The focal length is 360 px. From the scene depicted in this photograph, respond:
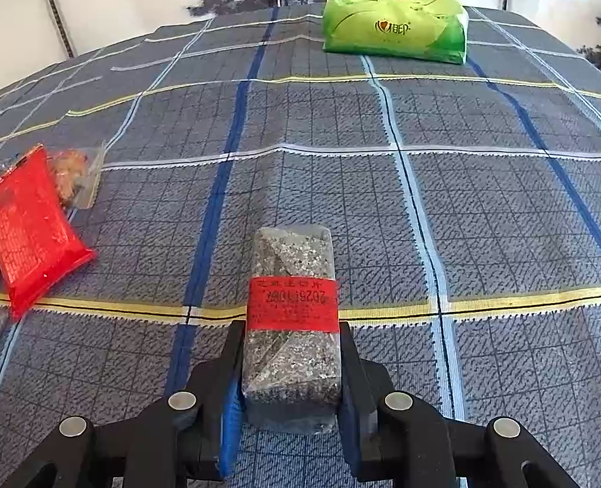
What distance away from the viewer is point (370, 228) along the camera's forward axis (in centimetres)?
16.5

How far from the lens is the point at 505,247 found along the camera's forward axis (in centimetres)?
14.8

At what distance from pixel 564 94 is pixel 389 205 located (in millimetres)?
238

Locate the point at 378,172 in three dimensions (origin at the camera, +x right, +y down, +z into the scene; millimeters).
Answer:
(42, -38, 190)

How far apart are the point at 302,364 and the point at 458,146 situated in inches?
6.70

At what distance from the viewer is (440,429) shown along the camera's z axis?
0.220 ft

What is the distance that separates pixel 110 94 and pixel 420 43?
31.0 cm

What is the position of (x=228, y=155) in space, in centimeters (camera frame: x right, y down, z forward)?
(-4.4, -5.4, 21.5)

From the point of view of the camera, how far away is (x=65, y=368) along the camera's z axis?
129 millimetres

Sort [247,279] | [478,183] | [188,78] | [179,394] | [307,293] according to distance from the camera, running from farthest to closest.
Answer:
1. [188,78]
2. [478,183]
3. [247,279]
4. [307,293]
5. [179,394]

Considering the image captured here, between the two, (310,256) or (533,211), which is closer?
(310,256)

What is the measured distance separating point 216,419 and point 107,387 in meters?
0.080

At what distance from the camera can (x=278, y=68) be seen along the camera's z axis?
0.977ft

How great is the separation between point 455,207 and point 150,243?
0.153 m

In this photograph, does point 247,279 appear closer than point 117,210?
Yes

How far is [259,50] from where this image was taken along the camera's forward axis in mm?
339

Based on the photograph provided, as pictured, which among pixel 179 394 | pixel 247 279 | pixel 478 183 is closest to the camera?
pixel 179 394

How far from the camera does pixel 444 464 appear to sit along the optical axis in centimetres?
5.7

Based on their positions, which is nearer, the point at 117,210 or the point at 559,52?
the point at 117,210

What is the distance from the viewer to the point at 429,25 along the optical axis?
26.0 centimetres

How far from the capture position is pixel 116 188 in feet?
0.680

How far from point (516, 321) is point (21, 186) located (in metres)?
0.276

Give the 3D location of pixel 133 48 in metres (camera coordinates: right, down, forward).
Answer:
(-0.247, -0.293, 0.444)
